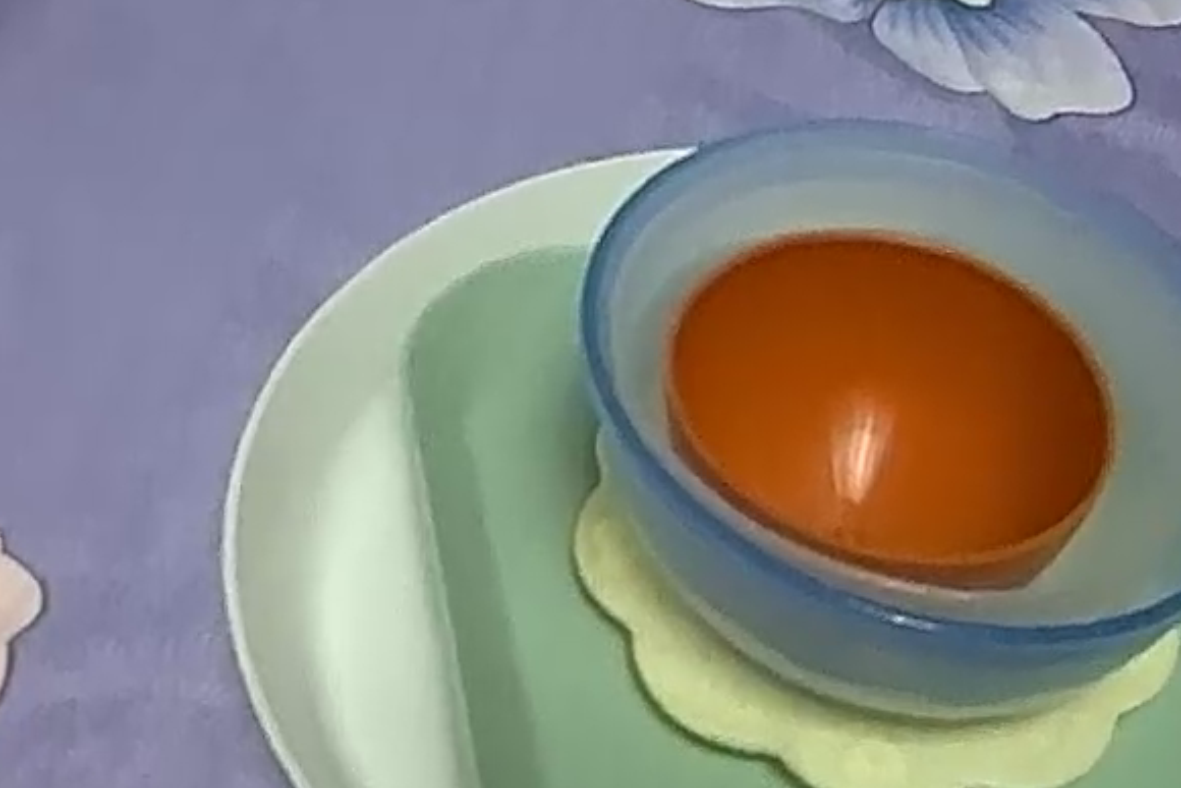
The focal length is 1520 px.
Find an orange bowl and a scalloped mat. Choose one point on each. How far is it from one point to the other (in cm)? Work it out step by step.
Orange bowl: pixel (890, 426), depth ≈ 22.3 cm
Scalloped mat: pixel (860, 732), depth ≈ 20.3 cm
Gap across the image ≈ 4.4 cm
Depth gap = 22.3 − 20.3 = 2.0 cm
Straight-line distance = √(gap across the image² + depth gap²) = √(4.4² + 2.0²) = 4.8 cm
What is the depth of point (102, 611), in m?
0.242
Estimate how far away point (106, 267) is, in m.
0.294
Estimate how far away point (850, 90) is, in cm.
33.2
